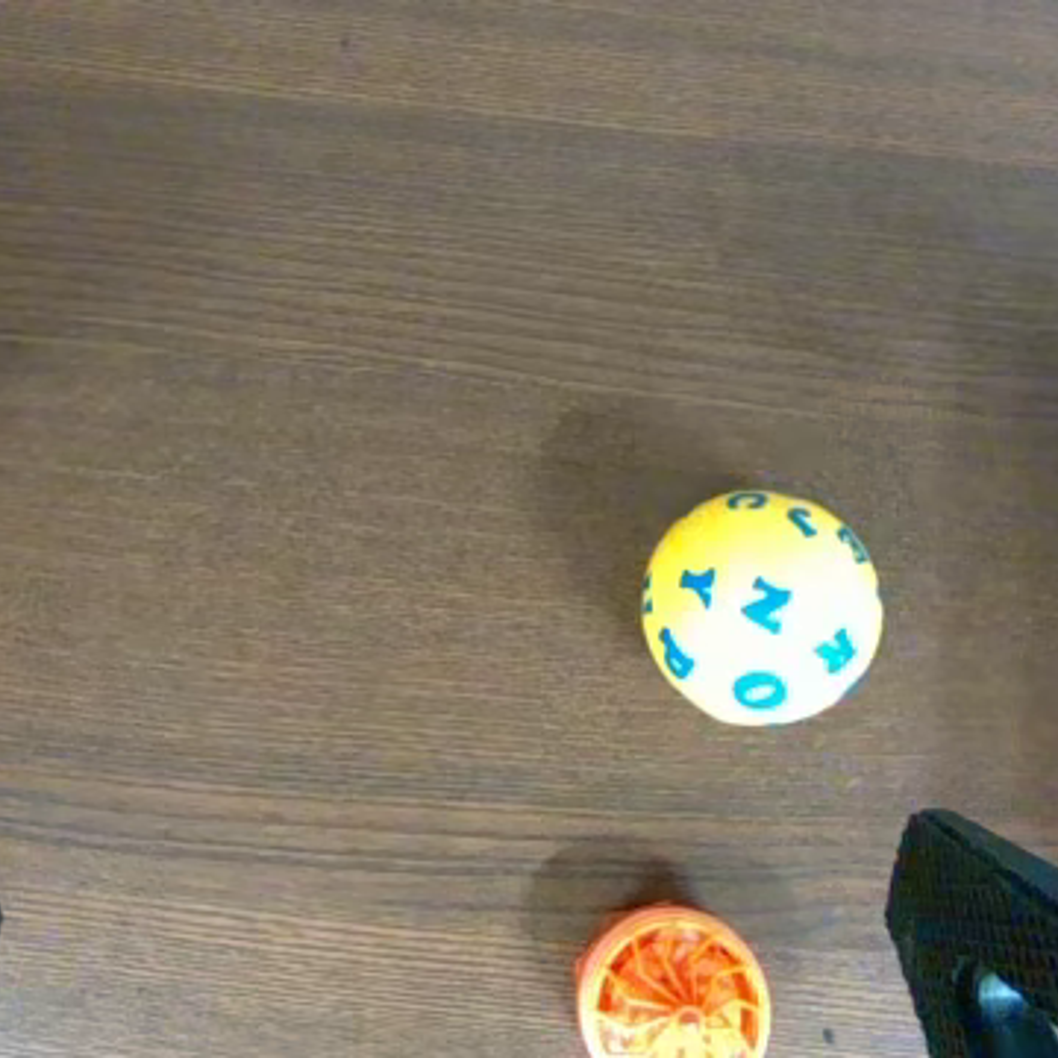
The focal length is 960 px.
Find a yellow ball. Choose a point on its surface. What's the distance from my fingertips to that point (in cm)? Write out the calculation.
Where the fingertips would meet: pixel (441, 868), depth ~ 9.5 cm
Yellow ball: pixel (762, 612), depth ~ 24.5 cm
Forward = object depth - fingertip depth = 24.5 - 9.5 = 15.0 cm
Right of the fingertips ~ 8.1 cm
Down from the fingertips ~ -1.3 cm
Distance = sqrt(forward**2 + right**2 + down**2) = sqrt(15.0**2 + 8.1**2 + (-1.3)**2) = 17.1 cm
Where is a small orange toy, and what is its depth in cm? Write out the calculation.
Pixel: (671, 983)
Opposite edges: (580, 981), (765, 981)
Size in the image = 765 - 580 = 185 px
True size ~ 5.1 cm
Depth = focal length * true size / size in the image = 960 * 5.1 / 185 = 26.5 cm
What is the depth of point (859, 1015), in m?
0.281
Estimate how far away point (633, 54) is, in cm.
35.8
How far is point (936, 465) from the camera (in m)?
0.321
